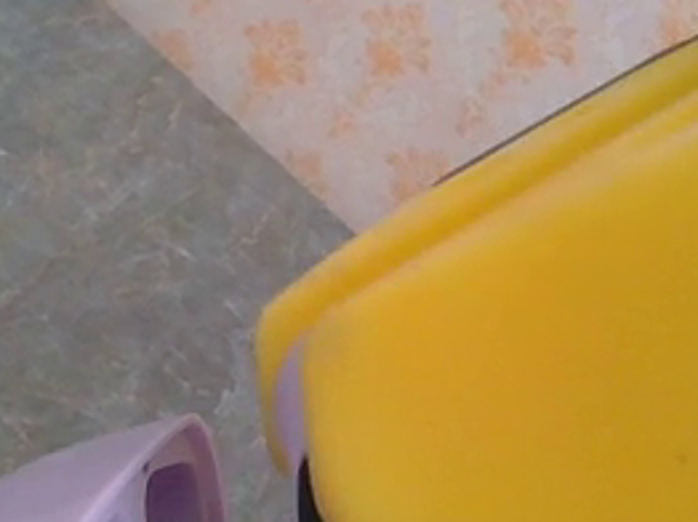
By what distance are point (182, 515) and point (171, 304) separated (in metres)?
0.42

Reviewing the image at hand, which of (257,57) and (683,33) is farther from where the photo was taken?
(257,57)

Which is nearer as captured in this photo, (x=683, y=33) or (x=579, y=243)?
(x=579, y=243)

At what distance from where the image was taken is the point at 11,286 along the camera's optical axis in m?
0.44

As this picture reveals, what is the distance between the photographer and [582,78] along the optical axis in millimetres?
665

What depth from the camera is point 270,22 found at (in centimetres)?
75.8

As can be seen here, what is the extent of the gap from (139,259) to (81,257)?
35 millimetres

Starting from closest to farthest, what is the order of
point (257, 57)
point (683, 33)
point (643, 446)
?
point (643, 446) < point (683, 33) < point (257, 57)

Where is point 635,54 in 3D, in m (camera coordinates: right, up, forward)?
(0.169, 0.120, 0.649)

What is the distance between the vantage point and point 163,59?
722 millimetres

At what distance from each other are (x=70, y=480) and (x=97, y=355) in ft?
1.25

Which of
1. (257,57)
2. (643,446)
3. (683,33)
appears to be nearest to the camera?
(643,446)

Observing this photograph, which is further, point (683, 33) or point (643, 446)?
point (683, 33)

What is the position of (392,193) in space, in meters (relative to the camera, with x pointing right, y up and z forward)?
(0.030, 0.045, 0.735)

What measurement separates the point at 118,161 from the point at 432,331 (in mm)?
536

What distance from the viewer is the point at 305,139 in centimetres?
75.9

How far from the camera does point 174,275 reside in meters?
0.52

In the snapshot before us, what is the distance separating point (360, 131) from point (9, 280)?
0.34 meters

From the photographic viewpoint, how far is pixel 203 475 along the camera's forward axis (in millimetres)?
93

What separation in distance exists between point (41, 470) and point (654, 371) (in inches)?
1.67

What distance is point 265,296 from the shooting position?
56.0cm

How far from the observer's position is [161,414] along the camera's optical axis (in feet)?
1.42

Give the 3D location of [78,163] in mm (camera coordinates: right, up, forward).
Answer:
(-142, 50, 553)
